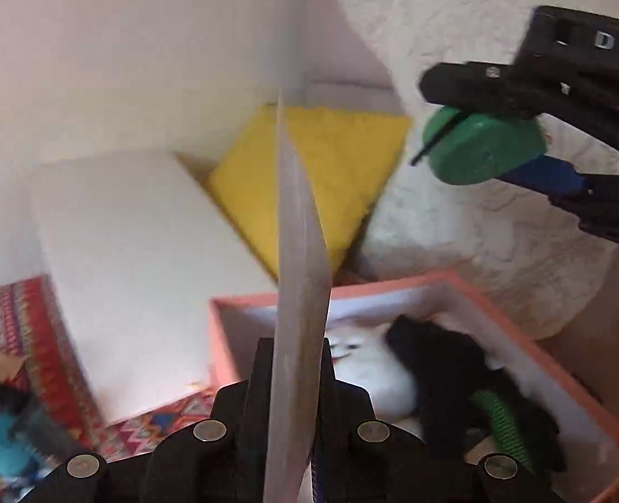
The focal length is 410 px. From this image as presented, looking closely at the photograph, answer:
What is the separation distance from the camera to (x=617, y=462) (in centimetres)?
23.5

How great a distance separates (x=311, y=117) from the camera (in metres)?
0.723

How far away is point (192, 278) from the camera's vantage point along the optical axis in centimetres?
55.7

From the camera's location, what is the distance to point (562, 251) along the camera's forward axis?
0.473 m

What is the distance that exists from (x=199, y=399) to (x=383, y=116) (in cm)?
51.5

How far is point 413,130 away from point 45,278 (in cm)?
65.9

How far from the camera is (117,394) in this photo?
0.402 metres

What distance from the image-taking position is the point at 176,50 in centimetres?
68.6

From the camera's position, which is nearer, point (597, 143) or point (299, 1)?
point (597, 143)

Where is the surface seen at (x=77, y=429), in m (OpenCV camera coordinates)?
(-0.242, 0.190, 0.357)

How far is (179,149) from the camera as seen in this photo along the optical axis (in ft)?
2.544

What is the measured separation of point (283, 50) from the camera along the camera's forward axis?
0.833m

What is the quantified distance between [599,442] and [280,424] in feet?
1.142

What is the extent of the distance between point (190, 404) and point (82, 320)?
0.170 meters

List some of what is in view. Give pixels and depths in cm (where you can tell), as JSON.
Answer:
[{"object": "pink box", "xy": [545, 364], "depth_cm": 35.8}, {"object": "white board", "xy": [143, 265], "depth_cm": 54.3}, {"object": "flat clear plastic bag", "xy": [297, 286]}, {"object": "yellow cushion", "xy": [342, 176], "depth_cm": 65.1}, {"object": "white plush toy", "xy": [364, 358], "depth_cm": 36.2}]

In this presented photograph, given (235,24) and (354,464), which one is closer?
(354,464)

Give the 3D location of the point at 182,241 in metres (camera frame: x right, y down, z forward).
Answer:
(-0.190, -0.015, 0.601)

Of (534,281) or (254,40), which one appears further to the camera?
(254,40)
